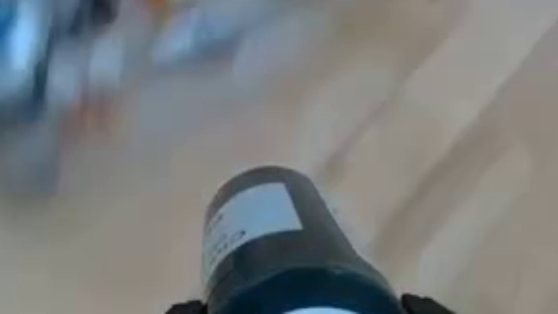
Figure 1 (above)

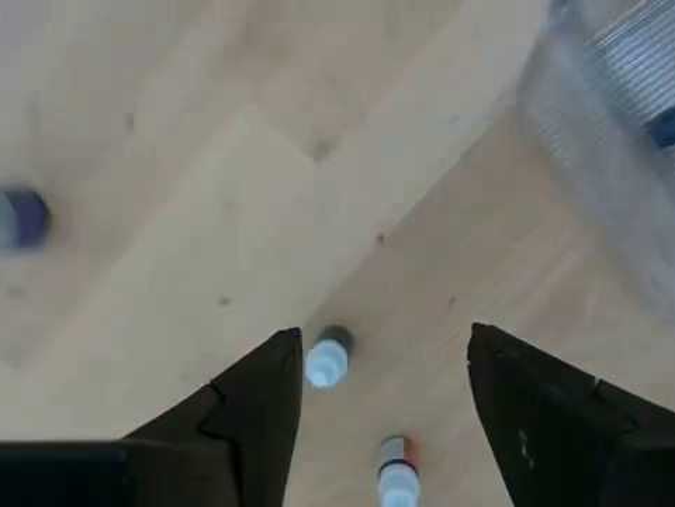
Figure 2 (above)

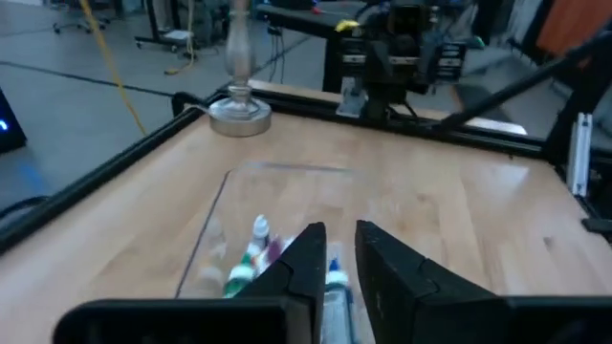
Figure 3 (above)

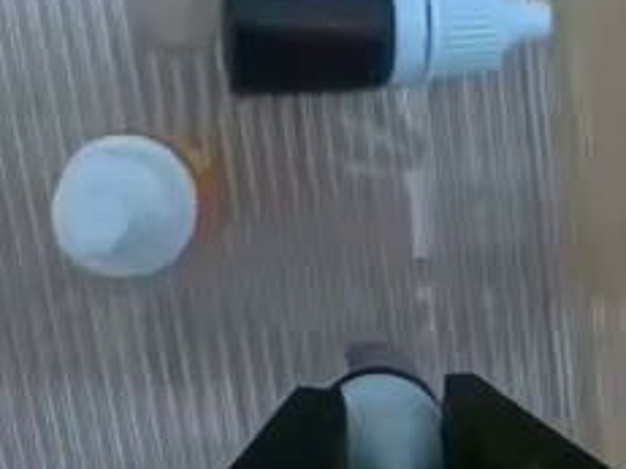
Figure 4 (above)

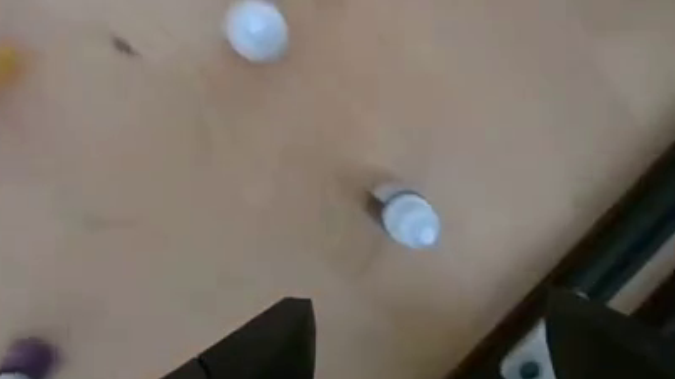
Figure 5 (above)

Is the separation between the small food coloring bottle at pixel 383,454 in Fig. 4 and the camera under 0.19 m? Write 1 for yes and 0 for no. 1
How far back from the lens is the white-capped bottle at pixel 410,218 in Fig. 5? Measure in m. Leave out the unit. 0.216
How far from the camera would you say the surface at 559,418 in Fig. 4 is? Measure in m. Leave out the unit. 0.156
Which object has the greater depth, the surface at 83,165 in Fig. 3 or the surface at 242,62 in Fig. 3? surface at 83,165 in Fig. 3
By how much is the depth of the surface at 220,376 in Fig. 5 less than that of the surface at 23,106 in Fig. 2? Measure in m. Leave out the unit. 0.170
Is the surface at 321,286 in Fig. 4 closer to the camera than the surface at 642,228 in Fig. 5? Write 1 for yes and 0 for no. 1
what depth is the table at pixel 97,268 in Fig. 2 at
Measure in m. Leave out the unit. 0.242
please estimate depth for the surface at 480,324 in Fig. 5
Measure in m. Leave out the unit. 0.253
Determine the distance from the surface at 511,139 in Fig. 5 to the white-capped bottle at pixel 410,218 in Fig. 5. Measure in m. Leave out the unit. 0.060
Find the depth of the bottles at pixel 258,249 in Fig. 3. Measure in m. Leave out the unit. 0.367
